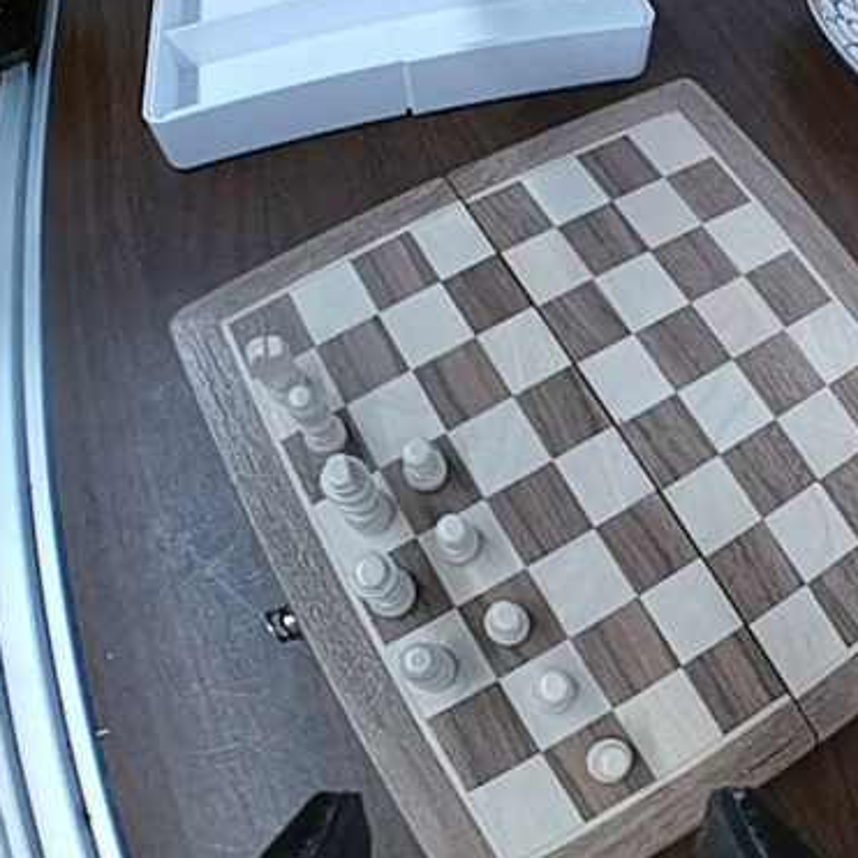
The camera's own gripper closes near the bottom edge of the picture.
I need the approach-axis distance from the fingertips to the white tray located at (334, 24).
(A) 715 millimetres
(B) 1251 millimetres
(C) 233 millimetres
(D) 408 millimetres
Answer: (D)
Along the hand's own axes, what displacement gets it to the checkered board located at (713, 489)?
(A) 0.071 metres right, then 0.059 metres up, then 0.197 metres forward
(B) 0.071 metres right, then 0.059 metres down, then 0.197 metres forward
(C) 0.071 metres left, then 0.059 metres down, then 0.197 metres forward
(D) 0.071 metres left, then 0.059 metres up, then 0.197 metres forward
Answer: (B)
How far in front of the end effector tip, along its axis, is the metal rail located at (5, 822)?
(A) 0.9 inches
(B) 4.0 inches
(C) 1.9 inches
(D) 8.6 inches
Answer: (B)
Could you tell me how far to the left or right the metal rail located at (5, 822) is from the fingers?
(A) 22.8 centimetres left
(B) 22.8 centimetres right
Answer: (A)
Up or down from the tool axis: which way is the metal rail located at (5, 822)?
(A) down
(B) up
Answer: (A)
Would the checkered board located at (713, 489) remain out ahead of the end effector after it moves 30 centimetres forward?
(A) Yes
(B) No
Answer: (B)
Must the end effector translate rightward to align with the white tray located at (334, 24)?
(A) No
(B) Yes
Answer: (A)
